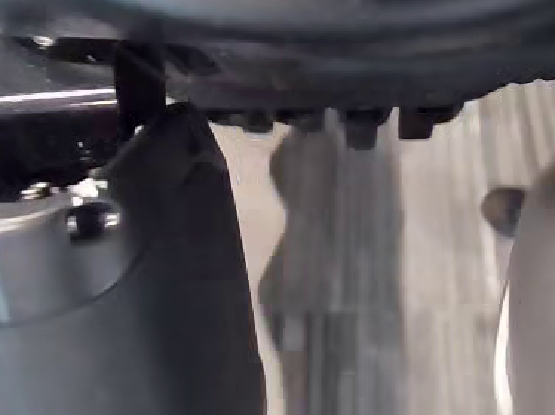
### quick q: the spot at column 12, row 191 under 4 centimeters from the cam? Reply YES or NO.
NO.

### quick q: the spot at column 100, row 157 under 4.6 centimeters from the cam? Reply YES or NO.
NO.

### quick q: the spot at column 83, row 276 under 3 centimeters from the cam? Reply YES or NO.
NO.

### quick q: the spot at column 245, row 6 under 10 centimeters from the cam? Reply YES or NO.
YES.

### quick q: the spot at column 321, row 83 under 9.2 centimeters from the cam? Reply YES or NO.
YES.

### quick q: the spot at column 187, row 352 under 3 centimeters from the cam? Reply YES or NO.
NO.

